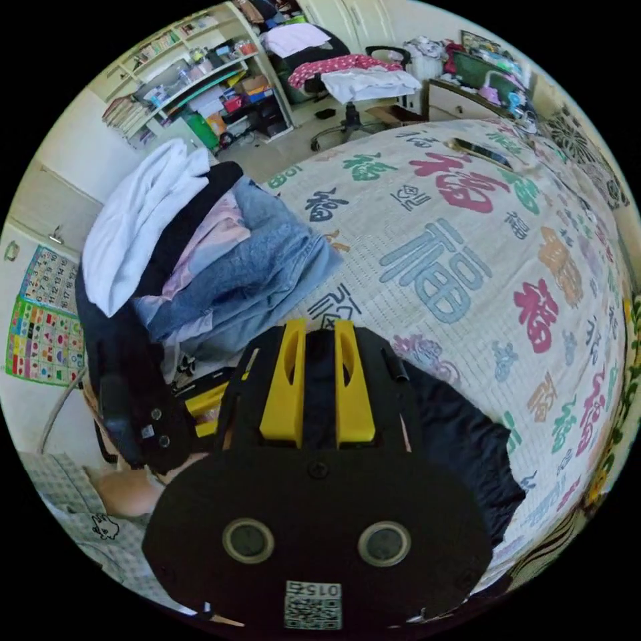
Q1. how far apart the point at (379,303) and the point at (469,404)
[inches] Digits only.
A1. 7.2

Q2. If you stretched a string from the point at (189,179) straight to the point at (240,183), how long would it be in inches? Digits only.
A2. 3.4

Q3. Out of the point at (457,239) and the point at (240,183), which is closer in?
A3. point at (240,183)

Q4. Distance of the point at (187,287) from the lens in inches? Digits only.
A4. 6.6

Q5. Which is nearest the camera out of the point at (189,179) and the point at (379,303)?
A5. point at (189,179)

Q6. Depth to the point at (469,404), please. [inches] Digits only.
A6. 7.1

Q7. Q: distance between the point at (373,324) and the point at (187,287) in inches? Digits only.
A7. 8.8

